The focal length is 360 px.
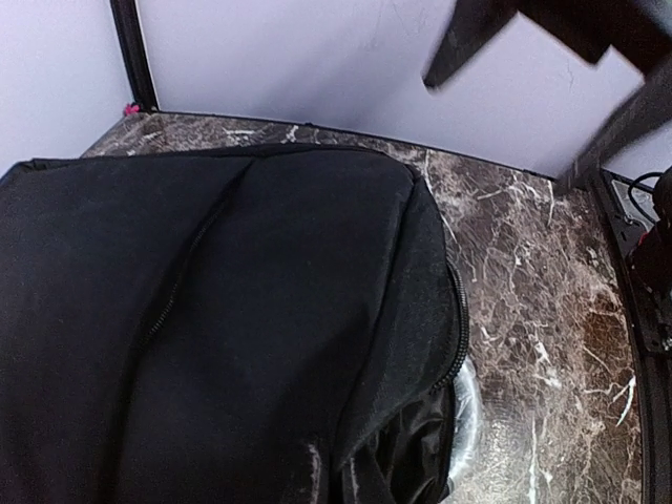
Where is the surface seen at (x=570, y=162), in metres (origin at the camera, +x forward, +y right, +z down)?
(0.446, 0.367, -0.137)

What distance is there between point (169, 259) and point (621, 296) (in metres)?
0.41

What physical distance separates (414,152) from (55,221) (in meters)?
0.39

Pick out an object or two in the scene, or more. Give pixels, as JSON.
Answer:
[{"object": "zipper", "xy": [461, 316]}]

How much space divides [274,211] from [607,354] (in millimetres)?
310

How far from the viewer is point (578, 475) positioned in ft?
0.61

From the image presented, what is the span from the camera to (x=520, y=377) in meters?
0.24

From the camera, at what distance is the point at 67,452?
0.12 metres

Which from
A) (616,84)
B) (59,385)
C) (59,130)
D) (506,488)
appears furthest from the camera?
(59,130)

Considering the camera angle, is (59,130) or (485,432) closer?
(485,432)

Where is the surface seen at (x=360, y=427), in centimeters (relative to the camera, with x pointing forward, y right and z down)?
(8.9, 0.9, 4.7)

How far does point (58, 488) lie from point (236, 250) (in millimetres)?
162

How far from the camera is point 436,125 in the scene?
479 millimetres

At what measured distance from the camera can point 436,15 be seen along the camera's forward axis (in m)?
0.36

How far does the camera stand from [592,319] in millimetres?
273

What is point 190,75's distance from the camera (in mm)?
516

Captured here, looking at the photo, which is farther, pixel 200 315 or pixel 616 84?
pixel 616 84

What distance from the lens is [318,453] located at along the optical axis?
0.252ft
